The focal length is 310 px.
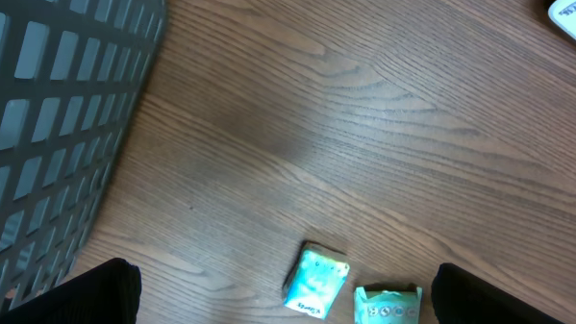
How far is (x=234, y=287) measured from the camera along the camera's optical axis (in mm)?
370

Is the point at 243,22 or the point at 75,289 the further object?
the point at 243,22

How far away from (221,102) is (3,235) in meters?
0.206

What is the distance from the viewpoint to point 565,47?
1.030 ft

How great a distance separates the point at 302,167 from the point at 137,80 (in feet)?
0.591

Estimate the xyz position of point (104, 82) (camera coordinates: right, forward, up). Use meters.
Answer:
(-0.125, 0.211, 0.055)

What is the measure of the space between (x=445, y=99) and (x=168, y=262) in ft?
1.171

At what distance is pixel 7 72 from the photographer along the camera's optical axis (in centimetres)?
12.8

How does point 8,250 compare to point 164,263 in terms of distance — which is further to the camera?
point 164,263

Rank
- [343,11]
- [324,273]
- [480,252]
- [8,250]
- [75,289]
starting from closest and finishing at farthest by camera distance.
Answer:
1. [75,289]
2. [8,250]
3. [343,11]
4. [324,273]
5. [480,252]

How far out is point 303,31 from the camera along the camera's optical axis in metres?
0.311

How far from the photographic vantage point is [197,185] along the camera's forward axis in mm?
343

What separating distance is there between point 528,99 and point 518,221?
0.447 feet

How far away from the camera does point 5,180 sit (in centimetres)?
15.4

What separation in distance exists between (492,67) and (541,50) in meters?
0.049

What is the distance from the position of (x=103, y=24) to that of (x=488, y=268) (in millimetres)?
442

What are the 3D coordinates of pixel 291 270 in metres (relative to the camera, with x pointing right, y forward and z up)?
(0.004, 0.365, -0.128)

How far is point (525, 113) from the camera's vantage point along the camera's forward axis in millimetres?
328

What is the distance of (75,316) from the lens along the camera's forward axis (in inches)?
2.74

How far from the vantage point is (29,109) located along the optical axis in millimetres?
149

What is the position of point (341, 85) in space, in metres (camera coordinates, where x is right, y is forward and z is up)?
(0.055, 0.322, 0.079)

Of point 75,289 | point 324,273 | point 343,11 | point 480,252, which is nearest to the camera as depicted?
point 75,289
